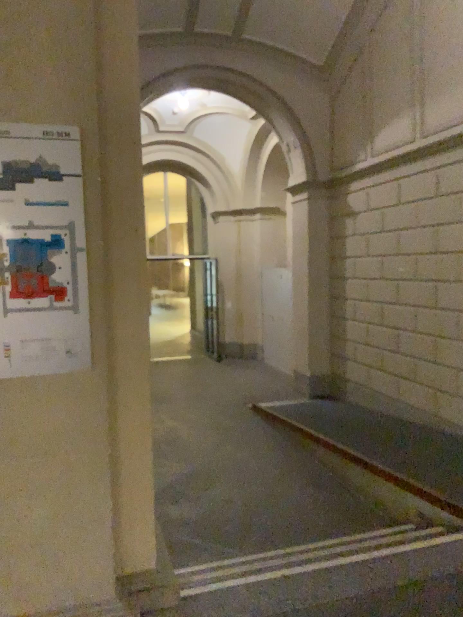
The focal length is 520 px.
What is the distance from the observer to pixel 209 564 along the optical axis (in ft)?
9.18

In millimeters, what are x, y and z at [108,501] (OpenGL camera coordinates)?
(-483, -759, -2033)

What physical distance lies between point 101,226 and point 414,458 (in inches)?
138

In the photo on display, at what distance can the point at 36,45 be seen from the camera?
72.5 inches

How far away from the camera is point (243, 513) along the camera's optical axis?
412 centimetres

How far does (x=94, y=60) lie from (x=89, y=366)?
1157mm

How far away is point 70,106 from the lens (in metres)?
1.88

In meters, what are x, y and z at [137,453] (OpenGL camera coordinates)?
(-0.40, -0.61, -2.18)

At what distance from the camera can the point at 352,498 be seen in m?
4.28

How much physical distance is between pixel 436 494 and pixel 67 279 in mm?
2847

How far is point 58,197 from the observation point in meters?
1.89

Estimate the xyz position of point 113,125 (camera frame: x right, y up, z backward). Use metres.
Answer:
(-0.47, 0.72, -2.07)

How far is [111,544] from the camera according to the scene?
2.06 meters

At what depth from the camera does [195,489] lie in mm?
4664

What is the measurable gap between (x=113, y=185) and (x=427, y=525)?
2.87 meters

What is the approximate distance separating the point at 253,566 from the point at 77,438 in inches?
55.0

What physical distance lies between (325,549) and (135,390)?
5.54 feet

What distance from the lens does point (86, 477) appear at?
2.00m
